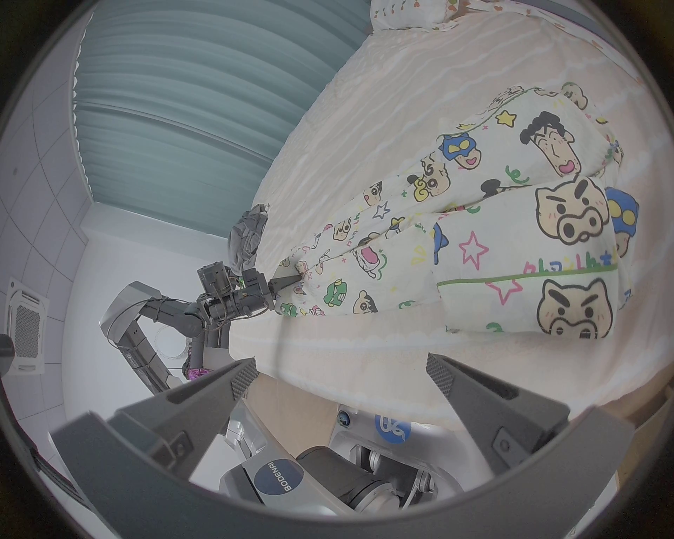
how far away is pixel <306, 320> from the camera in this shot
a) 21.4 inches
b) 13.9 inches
b
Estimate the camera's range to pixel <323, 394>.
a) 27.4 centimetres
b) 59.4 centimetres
a
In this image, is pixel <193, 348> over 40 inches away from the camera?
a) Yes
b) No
a
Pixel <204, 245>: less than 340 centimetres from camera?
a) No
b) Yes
b
